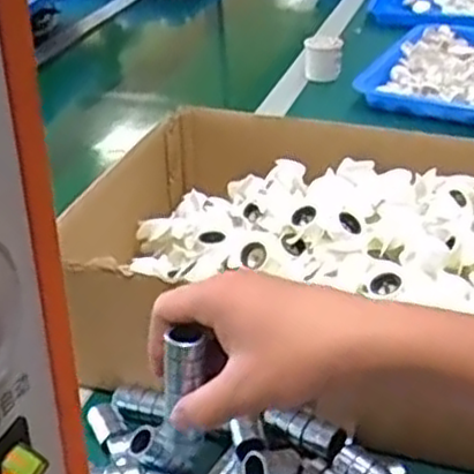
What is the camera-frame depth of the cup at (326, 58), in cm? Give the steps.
Edge pixels: (323, 35), (323, 83)
Actual size parallel to the image plane ≈ 6.9 cm
Size in pixels = 83 - 35 = 48 px
Focal length ≈ 810 px
Distance from the camera = focal length · actual size / size in pixels = 810 · 6.9 / 48 = 116.4 cm
